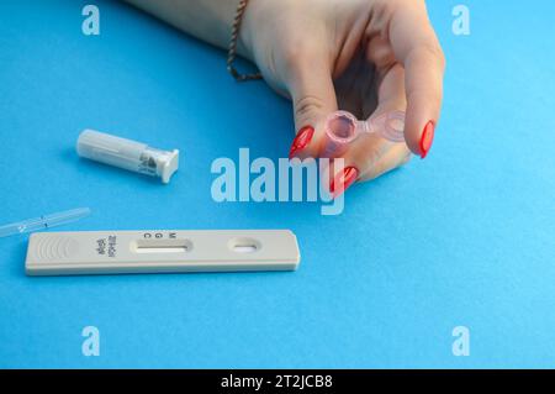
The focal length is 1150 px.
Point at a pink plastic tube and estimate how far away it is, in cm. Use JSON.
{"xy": [355, 127], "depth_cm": 31.0}
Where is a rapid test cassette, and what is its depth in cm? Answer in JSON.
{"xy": [160, 252], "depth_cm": 30.0}
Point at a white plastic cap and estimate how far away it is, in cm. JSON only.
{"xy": [127, 155], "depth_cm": 32.3}
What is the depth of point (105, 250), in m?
0.30
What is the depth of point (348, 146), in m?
0.32
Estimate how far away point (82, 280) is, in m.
0.29
